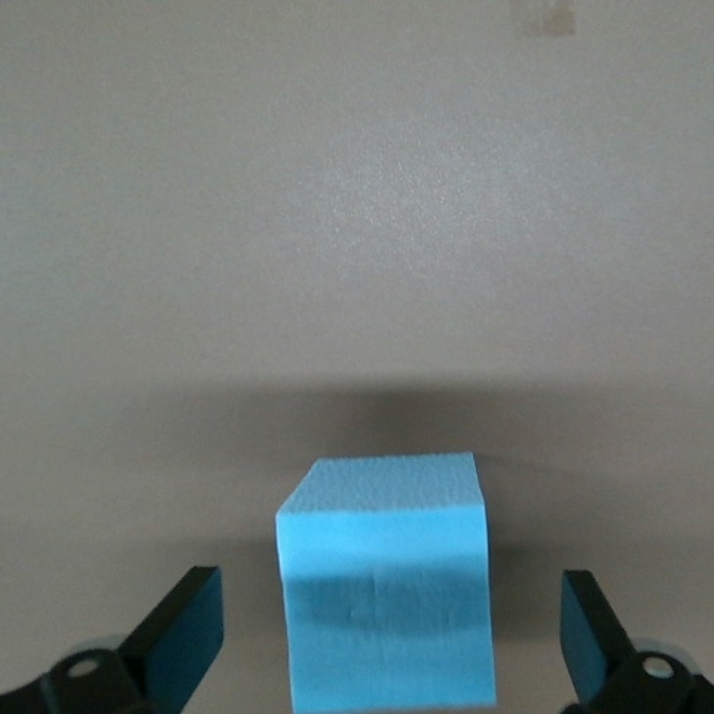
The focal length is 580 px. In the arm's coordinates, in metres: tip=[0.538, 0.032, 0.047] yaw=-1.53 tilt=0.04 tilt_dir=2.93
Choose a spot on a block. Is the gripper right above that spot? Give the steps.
Block: pixel (384, 580)
Spot straight below the gripper: (393, 581)
Error right in the image ≈ -0.001 m
Error up in the image ≈ 0.010 m
Image right, in the arm's axes = (cos(yaw), sin(yaw)) = (cos(-1.53), sin(-1.53)) = (0.041, -0.999)
Image up, in the arm's axes = (-sin(yaw), cos(yaw)) = (0.999, 0.041)
Move = error right × image right + error up × image up = -0.001 × (0.041, -0.999) + 0.010 × (0.999, 0.041) = (0.010, 0.001) m
New position = tip + move = (0.538, 0.032) + (0.010, 0.001) = (0.548, 0.033) m
Length of the move = √(0.010² + 0.001²) = 0.010 m
Lined up (within 0.02 m)? 0.010 < 0.02, so yes
